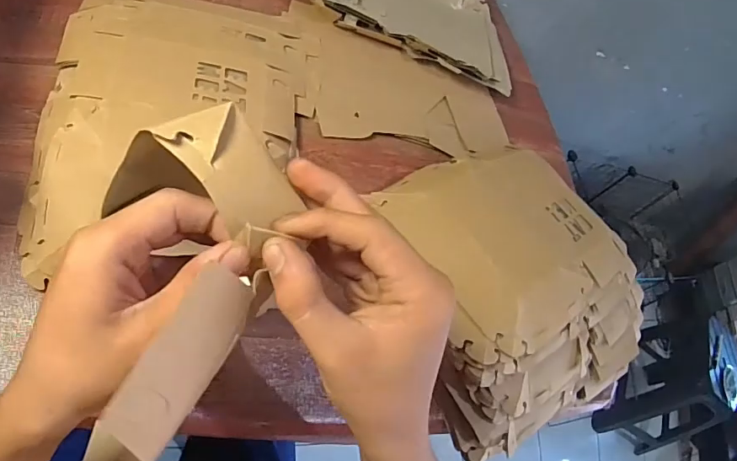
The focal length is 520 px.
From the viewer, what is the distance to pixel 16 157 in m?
0.36

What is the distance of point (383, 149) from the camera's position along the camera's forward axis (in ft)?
1.78

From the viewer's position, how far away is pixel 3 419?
7.03 inches

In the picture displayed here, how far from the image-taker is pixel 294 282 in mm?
214

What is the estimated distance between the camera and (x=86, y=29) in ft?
1.42

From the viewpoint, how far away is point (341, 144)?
1.720 feet

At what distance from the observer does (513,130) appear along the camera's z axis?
26.02 inches

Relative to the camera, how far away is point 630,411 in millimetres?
1530

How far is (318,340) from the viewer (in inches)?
8.46
